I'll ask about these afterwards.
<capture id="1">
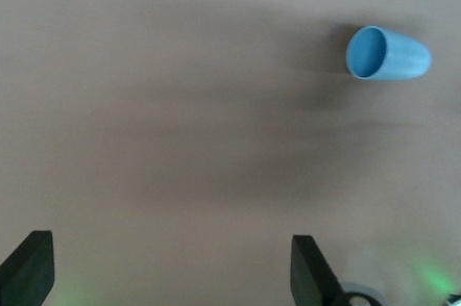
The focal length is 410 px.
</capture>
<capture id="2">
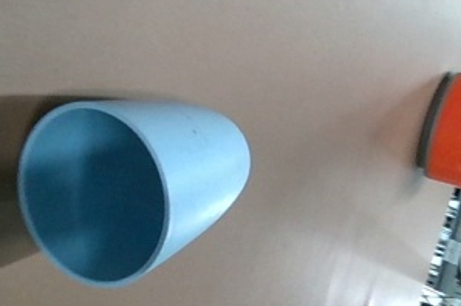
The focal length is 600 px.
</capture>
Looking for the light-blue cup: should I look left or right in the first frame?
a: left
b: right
b
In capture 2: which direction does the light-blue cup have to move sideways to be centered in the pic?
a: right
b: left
a
